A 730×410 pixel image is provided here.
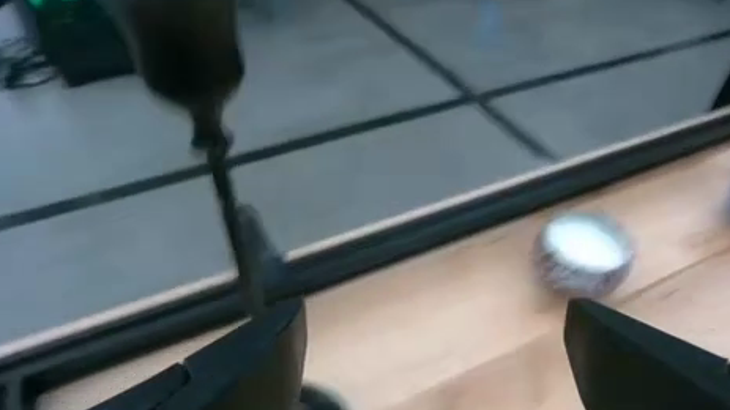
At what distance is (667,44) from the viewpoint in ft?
8.844

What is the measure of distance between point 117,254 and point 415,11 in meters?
2.169

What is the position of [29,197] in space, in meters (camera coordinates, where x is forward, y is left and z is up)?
(1.812, 1.153, 0.021)

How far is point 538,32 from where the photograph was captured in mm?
2798

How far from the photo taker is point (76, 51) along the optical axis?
2353 millimetres

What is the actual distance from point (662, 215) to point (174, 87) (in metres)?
0.400

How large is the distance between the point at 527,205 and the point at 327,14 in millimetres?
2818

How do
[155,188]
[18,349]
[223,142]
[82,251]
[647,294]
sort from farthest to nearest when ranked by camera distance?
1. [155,188]
2. [82,251]
3. [647,294]
4. [18,349]
5. [223,142]

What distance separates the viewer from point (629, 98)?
2.264m

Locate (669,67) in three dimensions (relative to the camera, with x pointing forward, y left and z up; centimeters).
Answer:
(249.4, -151.7, 68.7)

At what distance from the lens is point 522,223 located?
0.393m

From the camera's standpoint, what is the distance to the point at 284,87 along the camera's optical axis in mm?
2365

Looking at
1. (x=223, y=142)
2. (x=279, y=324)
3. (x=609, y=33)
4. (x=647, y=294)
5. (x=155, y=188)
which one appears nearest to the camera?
(x=279, y=324)

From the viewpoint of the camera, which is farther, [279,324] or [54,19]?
[54,19]

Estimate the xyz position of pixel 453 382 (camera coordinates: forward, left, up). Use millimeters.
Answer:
(289, -51, -103)

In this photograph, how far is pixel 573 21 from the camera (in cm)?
291.0

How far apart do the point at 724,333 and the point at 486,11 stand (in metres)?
2.991

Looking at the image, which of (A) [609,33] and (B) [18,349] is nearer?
(B) [18,349]

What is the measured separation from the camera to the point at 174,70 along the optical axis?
0.392 feet

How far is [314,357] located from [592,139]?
198.2 centimetres

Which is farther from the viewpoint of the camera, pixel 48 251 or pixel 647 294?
pixel 48 251

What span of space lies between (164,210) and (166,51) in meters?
1.750

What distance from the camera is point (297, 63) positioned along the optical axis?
100.06 inches
